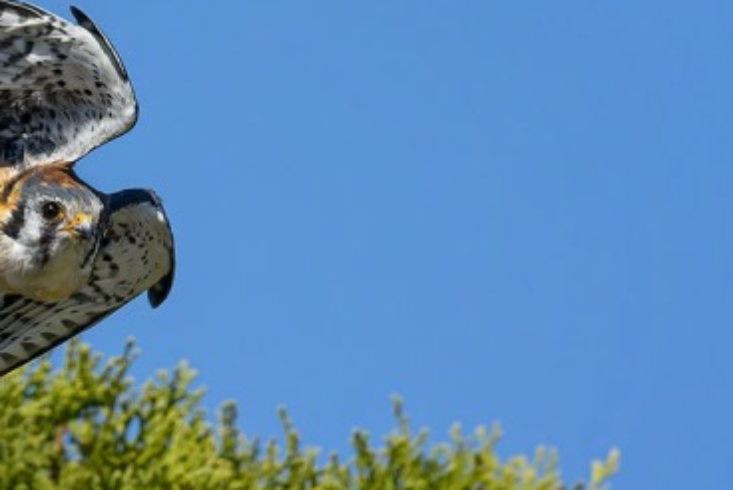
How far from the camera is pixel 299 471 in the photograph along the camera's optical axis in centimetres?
2259

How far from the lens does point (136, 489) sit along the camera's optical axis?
68.4 ft

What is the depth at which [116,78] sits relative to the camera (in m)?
9.42

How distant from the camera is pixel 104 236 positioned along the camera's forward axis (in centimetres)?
1006

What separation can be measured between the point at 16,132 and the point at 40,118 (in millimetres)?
128

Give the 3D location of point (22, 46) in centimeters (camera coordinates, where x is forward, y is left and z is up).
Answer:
(947, 141, 81)

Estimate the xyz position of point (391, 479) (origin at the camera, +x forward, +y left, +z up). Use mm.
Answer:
(22352, -242, -2261)

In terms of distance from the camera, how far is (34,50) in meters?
9.46

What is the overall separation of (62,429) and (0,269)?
491 inches

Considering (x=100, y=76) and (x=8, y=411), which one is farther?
(x=8, y=411)

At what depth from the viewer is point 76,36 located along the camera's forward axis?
939 centimetres

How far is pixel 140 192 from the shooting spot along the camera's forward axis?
405 inches

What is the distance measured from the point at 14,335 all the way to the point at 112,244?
29.7 inches

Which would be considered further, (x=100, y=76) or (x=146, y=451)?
(x=146, y=451)

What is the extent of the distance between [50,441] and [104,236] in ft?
39.0

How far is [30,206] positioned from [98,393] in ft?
41.6

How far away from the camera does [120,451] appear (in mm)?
21823

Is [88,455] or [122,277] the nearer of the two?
[122,277]

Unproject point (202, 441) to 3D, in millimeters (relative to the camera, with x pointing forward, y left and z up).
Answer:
(22597, 1608, -1922)

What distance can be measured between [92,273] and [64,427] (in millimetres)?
11850

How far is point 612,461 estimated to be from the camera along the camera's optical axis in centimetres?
2314
